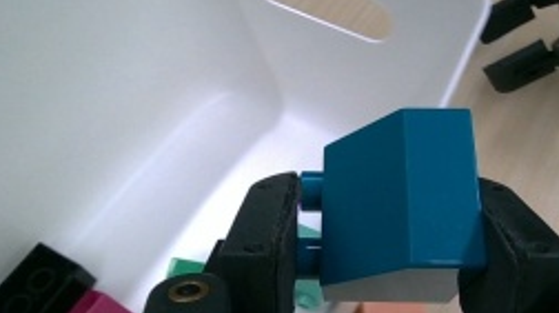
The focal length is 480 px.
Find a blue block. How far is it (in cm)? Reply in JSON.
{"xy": [400, 196], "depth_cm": 9.2}
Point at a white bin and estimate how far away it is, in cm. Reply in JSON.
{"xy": [100, 85], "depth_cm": 26.2}
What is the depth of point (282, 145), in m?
0.325
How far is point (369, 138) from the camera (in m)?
0.101
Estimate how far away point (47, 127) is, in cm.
24.3
